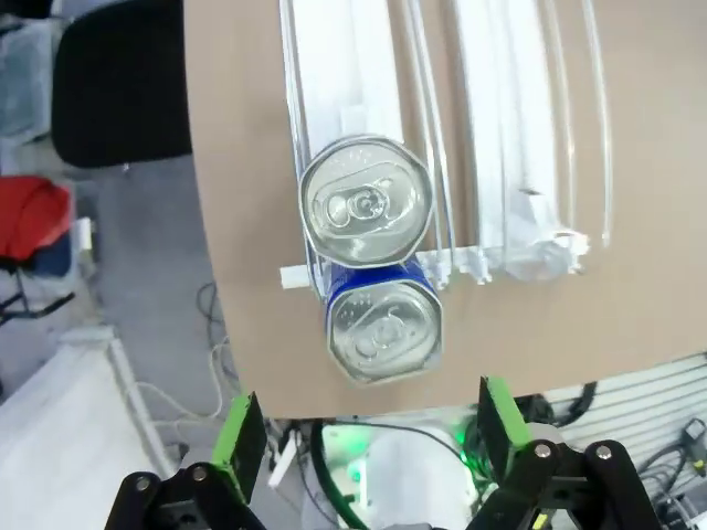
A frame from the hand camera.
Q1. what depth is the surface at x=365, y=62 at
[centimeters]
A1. 24.9 cm

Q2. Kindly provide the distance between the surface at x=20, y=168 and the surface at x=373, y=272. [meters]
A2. 1.685 m

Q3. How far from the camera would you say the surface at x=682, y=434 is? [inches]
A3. 22.0 in

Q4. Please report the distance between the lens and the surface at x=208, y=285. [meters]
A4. 1.292 m

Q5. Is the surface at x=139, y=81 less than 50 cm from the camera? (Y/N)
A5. N

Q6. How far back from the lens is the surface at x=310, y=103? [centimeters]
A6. 25.9 cm

